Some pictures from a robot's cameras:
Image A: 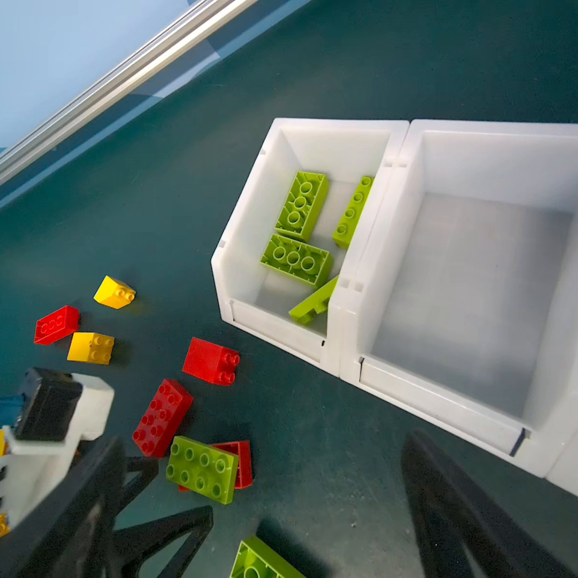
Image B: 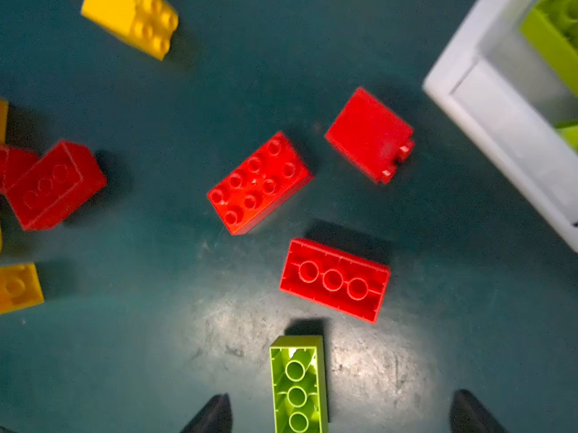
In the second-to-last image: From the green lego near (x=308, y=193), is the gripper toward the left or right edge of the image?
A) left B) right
A
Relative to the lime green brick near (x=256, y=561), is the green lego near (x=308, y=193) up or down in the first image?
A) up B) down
A
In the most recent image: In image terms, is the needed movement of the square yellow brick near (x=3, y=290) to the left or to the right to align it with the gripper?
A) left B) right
B
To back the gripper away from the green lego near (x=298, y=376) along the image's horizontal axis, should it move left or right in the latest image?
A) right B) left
A
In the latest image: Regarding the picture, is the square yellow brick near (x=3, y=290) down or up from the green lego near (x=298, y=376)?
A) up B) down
A
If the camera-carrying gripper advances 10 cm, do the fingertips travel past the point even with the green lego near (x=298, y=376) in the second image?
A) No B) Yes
B
